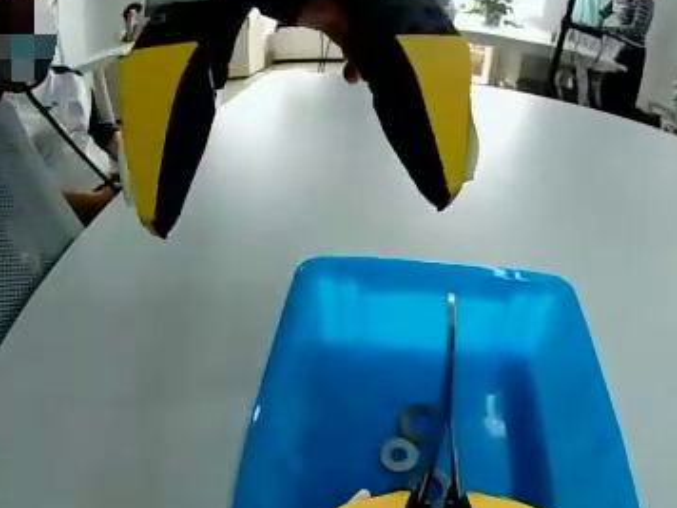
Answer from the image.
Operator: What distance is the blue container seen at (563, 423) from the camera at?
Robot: Approximately 0.131 m.
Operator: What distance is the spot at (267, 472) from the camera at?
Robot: Approximately 0.117 m.
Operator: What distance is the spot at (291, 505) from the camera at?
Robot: Approximately 0.132 m.
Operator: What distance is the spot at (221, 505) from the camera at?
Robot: Approximately 0.139 m.
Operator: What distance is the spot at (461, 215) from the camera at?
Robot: Approximately 0.300 m.
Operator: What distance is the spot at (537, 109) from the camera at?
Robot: Approximately 0.566 m.
